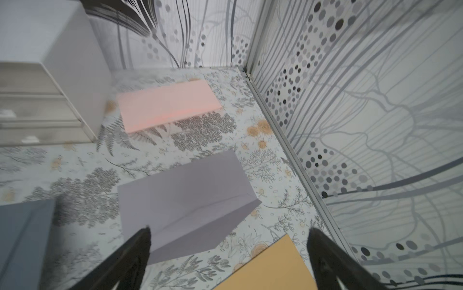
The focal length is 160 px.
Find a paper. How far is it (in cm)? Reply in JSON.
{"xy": [156, 106], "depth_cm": 37.3}
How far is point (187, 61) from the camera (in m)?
0.486
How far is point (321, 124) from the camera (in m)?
0.367
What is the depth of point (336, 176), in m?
0.351
